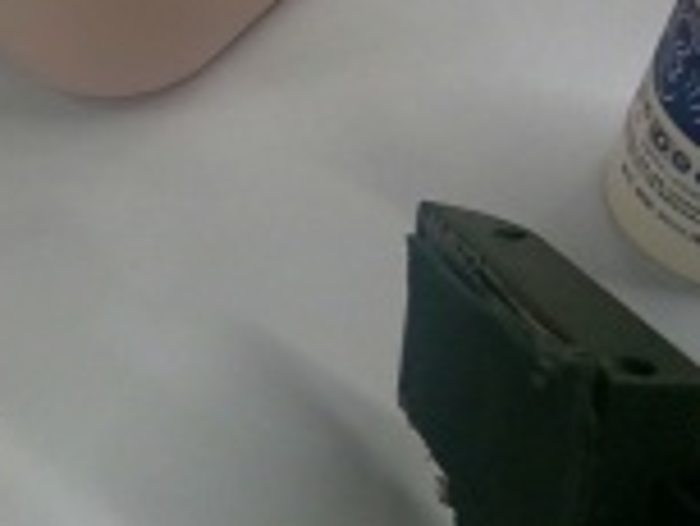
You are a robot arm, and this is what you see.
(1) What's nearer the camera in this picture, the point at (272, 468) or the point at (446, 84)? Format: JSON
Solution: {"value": "point at (272, 468)"}
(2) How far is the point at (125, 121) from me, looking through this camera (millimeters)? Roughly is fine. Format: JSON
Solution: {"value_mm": 152}
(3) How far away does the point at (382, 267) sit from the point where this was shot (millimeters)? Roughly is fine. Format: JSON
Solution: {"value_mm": 141}
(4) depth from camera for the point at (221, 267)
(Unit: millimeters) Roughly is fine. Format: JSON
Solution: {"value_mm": 140}
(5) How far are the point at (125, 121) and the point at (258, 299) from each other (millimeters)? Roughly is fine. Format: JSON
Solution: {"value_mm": 38}
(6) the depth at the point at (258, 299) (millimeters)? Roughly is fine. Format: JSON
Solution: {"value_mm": 137}
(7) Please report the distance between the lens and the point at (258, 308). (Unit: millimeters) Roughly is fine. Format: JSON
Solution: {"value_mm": 137}
